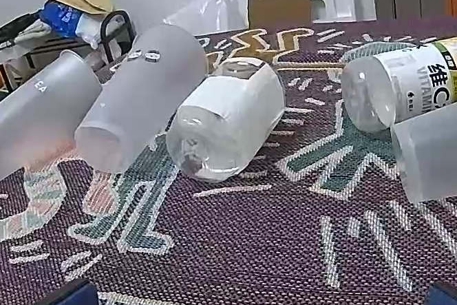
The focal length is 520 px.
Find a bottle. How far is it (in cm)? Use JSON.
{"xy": [217, 130], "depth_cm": 38.1}
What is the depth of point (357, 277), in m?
0.30
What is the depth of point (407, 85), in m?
0.39
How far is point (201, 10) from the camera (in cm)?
179.9
